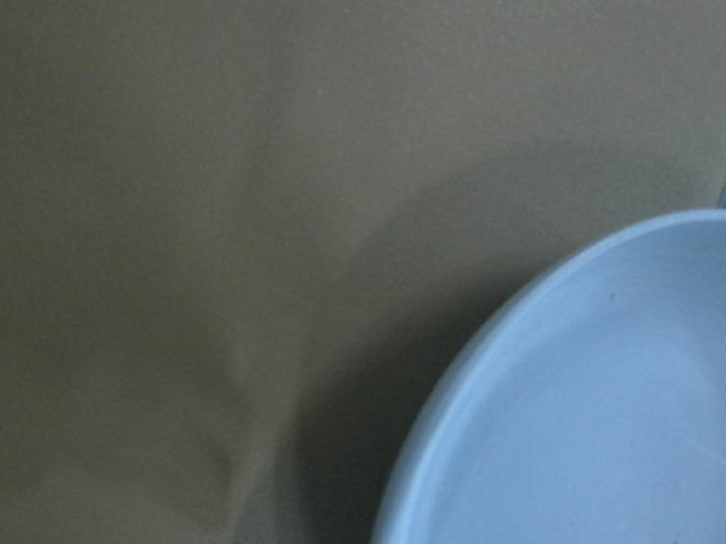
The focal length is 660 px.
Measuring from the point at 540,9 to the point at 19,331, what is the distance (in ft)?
0.550

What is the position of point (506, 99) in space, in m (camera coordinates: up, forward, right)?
(0.050, 0.194, 0.042)

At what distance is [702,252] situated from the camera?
20.2 cm

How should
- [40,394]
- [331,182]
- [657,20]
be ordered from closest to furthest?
[40,394], [331,182], [657,20]

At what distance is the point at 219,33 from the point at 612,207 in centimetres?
12.8

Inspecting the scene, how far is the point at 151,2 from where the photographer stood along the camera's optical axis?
0.523ft

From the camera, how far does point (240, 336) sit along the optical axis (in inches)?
6.81

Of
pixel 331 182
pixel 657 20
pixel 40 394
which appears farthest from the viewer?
pixel 657 20

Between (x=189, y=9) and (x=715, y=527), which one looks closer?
(x=189, y=9)

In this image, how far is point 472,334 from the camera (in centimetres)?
19.5

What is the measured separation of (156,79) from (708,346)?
0.616 ft

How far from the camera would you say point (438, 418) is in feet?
0.587

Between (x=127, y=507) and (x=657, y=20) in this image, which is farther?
(x=657, y=20)

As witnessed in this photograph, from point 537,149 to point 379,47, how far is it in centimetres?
5.7

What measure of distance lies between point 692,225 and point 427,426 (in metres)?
0.095

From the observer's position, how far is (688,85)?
21.5 cm

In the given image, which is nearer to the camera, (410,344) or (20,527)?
(20,527)

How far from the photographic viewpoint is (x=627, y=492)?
0.214 metres

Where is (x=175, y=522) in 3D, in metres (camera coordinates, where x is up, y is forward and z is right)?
(-0.066, 0.170, -0.049)

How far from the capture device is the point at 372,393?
0.611 feet

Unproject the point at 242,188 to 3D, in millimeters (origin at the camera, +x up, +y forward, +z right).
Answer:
(22, 170, -32)

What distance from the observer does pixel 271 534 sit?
0.589 feet

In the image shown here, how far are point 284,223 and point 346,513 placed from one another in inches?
3.29
